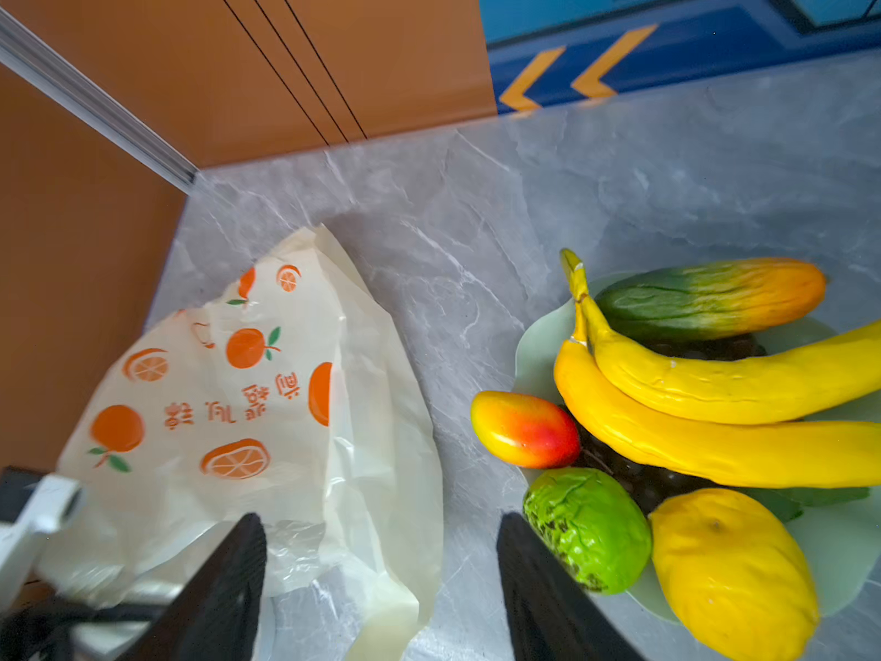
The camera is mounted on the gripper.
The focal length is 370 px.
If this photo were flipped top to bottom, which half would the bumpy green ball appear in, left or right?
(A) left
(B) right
B
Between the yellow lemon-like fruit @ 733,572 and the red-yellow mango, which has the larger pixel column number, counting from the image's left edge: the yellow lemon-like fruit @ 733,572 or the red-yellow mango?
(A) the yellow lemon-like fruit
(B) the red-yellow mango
A
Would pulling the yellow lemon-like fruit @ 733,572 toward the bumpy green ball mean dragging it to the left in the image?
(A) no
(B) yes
B
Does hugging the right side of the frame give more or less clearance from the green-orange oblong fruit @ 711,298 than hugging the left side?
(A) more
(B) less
B
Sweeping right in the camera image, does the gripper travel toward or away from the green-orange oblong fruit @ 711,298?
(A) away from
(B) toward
B
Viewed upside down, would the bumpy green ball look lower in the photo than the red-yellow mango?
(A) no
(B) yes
A
